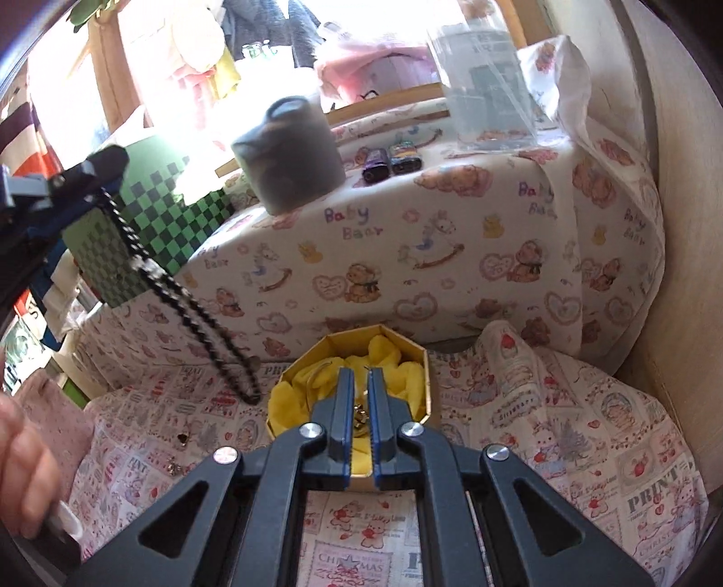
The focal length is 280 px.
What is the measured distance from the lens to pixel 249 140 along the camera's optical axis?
166mm

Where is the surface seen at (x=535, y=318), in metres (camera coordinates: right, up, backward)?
(0.155, -0.011, -0.209)

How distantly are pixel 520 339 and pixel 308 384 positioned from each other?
0.168m

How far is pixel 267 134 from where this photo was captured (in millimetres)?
163

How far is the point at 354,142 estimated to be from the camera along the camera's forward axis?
244mm

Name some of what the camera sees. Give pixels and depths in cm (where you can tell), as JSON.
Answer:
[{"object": "cloth-covered ledge", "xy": [407, 253], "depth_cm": 19.3}, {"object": "bead string", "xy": [181, 294]}, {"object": "box", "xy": [312, 384], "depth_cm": 21.1}, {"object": "small metallic trinket", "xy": [359, 416]}]

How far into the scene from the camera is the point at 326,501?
15.8cm

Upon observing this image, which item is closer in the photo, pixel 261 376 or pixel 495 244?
pixel 495 244

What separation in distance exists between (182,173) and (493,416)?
13.96 inches

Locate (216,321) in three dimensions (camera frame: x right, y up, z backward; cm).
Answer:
(-15.4, -1.7, -27.0)

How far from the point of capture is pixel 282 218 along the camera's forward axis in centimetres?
19.4

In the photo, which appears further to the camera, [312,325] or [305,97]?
[312,325]

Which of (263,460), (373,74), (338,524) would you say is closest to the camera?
(263,460)

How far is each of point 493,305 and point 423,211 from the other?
0.337ft

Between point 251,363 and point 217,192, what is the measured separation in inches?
8.19

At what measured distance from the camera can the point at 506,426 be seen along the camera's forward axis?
0.155m

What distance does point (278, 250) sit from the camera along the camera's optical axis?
0.670ft

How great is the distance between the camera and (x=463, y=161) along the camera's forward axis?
157mm
